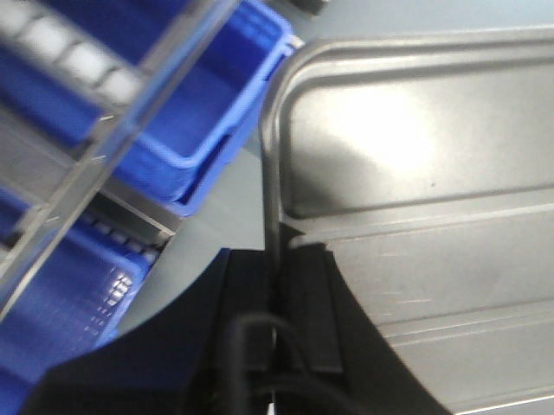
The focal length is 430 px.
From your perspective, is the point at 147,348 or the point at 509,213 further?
the point at 509,213

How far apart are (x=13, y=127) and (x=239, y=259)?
0.300 m

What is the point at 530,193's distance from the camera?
150 millimetres

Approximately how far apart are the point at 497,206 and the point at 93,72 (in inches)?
11.44

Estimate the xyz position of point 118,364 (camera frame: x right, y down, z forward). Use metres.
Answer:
(-0.022, 0.026, 0.064)

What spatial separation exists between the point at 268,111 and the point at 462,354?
127 millimetres

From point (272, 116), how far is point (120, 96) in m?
0.248

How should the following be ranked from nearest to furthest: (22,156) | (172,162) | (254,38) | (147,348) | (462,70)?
(147,348)
(462,70)
(22,156)
(172,162)
(254,38)

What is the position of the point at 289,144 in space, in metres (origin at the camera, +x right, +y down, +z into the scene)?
(0.007, -0.013, 0.129)

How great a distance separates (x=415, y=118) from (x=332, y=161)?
0.097 ft

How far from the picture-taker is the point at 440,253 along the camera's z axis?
0.154 m

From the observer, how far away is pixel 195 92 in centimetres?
87.5

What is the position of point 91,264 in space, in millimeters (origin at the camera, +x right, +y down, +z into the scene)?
(-353, 154, 867)

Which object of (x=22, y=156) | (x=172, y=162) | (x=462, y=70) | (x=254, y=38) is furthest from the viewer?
(x=254, y=38)

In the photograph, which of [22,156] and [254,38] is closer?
[22,156]

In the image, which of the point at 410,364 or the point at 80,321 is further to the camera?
the point at 80,321

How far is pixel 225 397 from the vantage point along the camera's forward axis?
0.071 m

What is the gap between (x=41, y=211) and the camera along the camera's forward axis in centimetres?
31.2

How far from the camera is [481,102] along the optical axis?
0.454 feet

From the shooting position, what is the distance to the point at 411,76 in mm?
129

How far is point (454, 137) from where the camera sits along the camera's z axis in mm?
140

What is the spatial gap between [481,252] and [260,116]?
0.320 feet

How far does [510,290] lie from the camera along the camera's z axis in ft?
0.537
